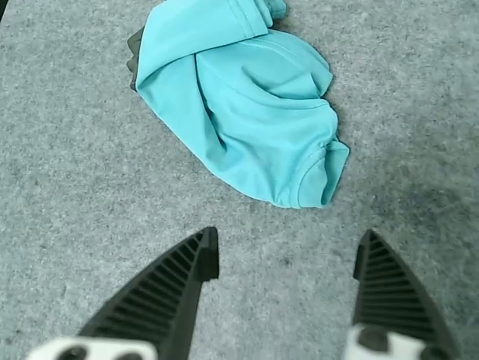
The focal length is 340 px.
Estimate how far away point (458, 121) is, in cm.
27.4
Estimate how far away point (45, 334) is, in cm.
31.6
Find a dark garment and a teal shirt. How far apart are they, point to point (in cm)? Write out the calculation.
Dark garment: pixel (136, 44), depth ≈ 33.0 cm
Teal shirt: pixel (247, 113), depth ≈ 27.3 cm
Difference in the image plane ≈ 13.2 cm
Depth difference = 33.0 − 27.3 = 5.7 cm
Distance = √(difference in the image plane² + depth difference²) = √(13.2² + 5.7²) = 14.4 cm
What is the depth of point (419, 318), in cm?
8.6
